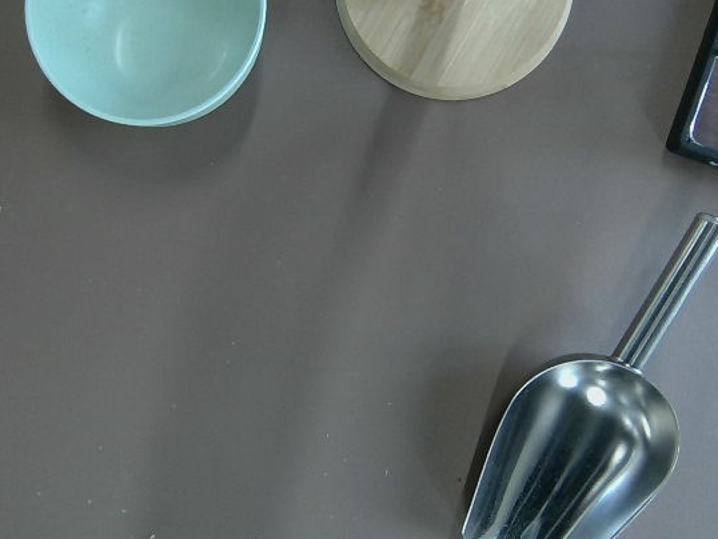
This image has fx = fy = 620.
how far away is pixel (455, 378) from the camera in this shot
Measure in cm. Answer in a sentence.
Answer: The distance from the camera to pixel (455, 378) is 38.9 cm.
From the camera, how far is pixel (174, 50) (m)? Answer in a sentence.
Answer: Measured from the camera, pixel (174, 50) is 0.387 m away.
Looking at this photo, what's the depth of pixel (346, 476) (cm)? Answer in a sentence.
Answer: The camera sees pixel (346, 476) at a depth of 38.9 cm.
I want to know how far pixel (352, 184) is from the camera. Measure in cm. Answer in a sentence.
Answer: The distance between the lens and pixel (352, 184) is 39.2 cm.
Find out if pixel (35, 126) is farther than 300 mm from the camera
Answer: Yes
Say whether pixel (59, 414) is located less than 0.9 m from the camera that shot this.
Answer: Yes
